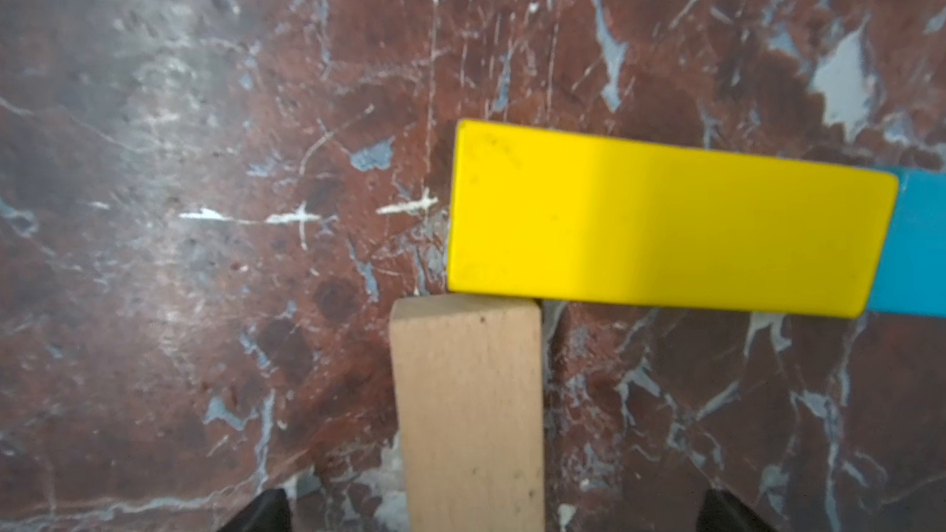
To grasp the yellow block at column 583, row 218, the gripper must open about 3 cm.
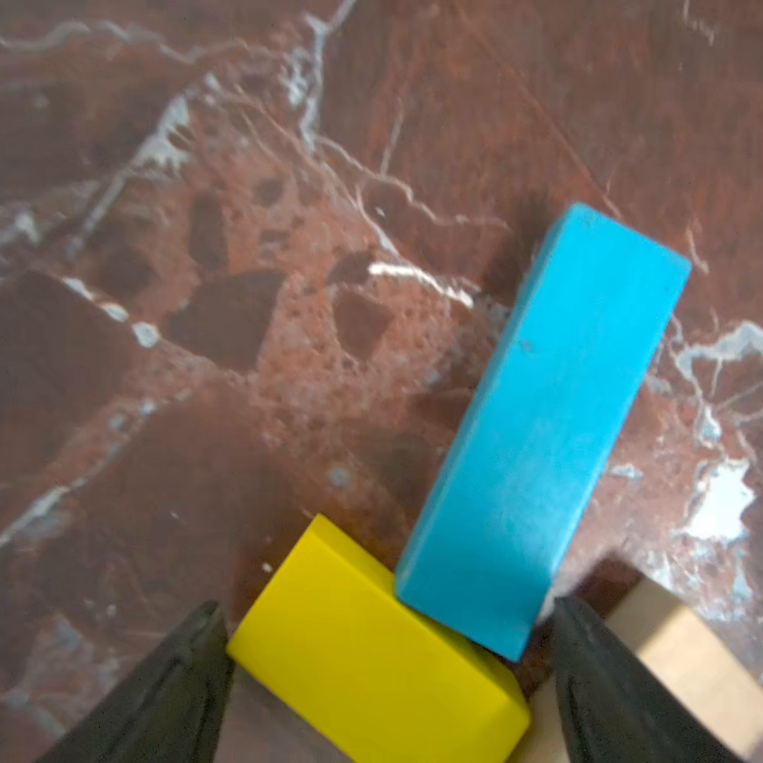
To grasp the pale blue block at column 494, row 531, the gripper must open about 3 cm.
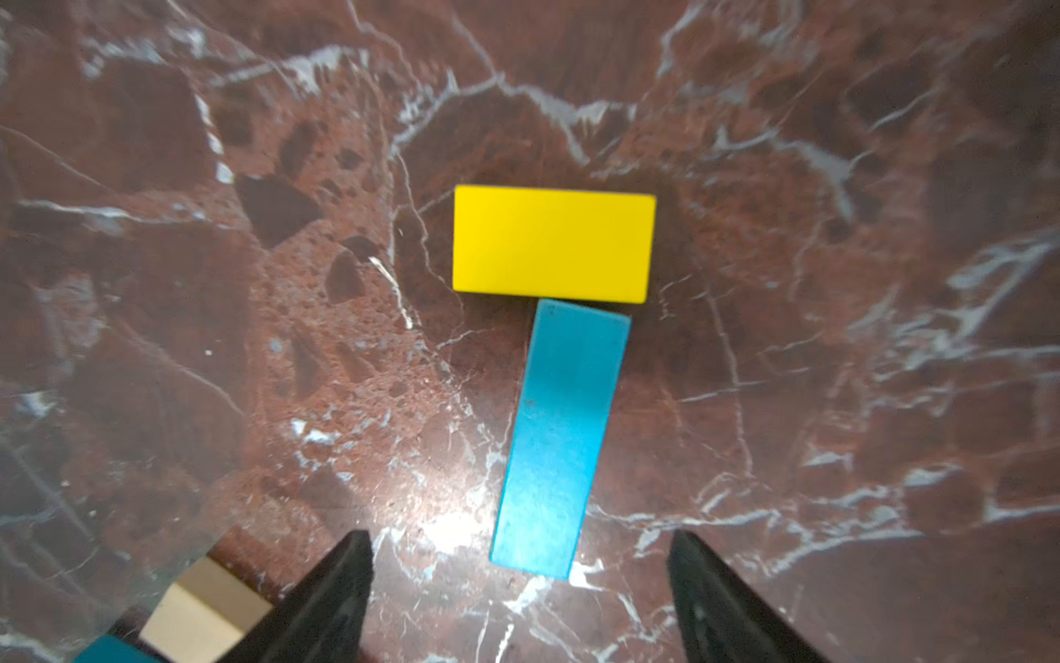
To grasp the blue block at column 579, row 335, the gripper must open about 3 cm.
